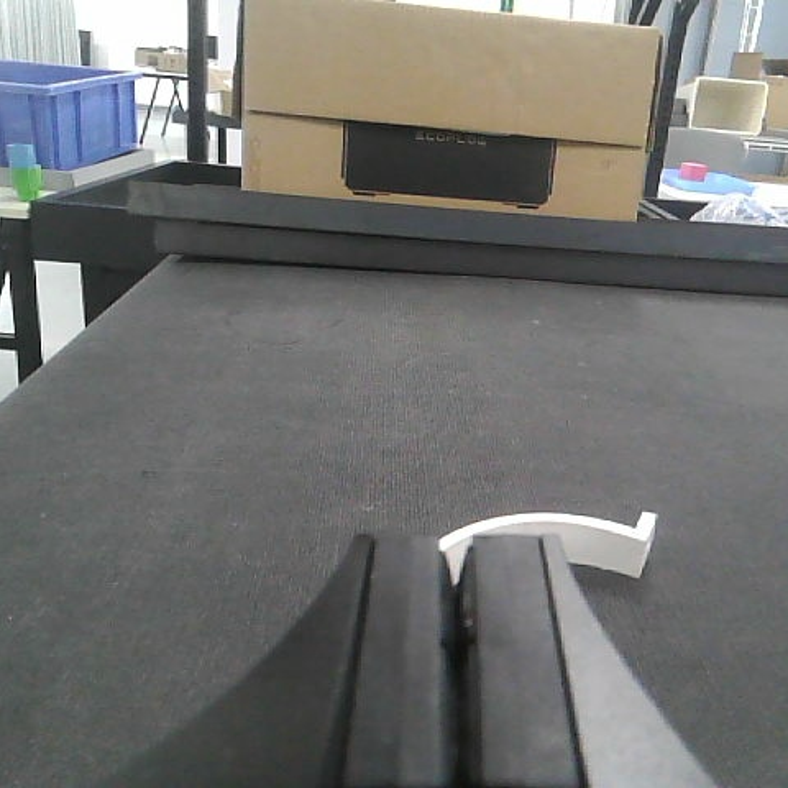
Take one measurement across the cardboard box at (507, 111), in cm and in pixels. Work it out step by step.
True size: about 45.5 cm
Edges: (245, 90), (649, 123)
Size in the image = sqrt((649 - 245)^2 + (123 - 90)^2) = 405 px
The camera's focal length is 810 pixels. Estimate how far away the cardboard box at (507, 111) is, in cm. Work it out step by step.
Distance = focal length * true size / size in the image = 810 * 45.5 / 405 = 91.0 cm
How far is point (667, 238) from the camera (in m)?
0.939
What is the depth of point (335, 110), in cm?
89.7
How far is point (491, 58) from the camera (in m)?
0.897
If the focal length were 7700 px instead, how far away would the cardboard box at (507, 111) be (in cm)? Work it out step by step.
Distance = focal length * true size / size in the image = 7700 * 45.5 / 405 = 865.1 cm
